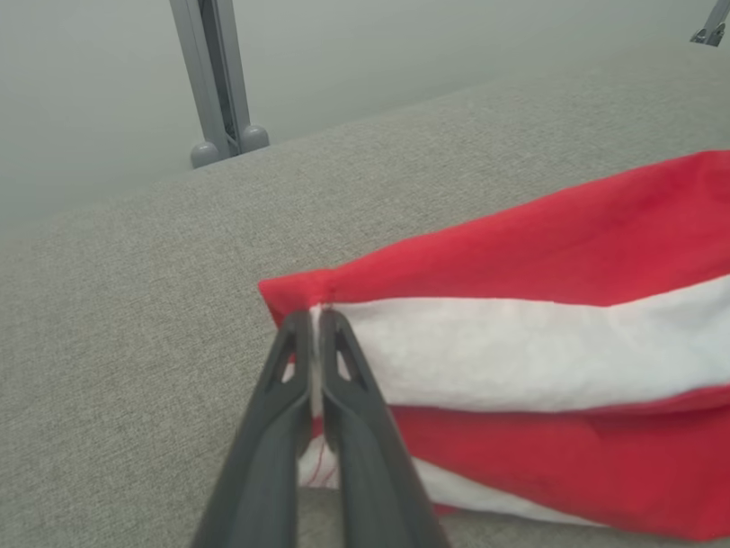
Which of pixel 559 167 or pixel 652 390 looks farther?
pixel 559 167

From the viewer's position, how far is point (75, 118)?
1.594 feet

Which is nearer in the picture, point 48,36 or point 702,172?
point 702,172

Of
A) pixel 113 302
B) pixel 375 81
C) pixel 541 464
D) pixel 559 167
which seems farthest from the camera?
pixel 375 81

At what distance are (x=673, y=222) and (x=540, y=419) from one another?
0.406 ft

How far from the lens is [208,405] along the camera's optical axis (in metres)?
0.178

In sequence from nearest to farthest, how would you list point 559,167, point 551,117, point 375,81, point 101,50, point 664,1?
point 559,167 → point 551,117 → point 101,50 → point 375,81 → point 664,1

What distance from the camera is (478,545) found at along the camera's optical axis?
0.489 feet

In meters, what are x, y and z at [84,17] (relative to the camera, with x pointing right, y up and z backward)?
(-0.291, 0.269, -0.434)

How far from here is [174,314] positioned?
214 millimetres

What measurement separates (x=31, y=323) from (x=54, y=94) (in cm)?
37.7

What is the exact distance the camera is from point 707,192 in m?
0.221

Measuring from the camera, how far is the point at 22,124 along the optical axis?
460 millimetres

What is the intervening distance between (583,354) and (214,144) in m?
0.579

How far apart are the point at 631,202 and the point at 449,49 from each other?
0.595 m

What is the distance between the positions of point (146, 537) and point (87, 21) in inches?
20.18

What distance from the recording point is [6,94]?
435 mm

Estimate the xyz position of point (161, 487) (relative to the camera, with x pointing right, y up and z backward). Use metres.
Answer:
(-0.076, -0.080, -0.155)

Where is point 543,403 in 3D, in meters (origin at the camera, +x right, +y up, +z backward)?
(0.053, -0.039, -0.135)

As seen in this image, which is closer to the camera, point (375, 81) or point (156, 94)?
point (156, 94)

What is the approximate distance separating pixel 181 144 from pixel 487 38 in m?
0.505

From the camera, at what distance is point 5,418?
0.563 feet

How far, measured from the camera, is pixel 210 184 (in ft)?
1.046
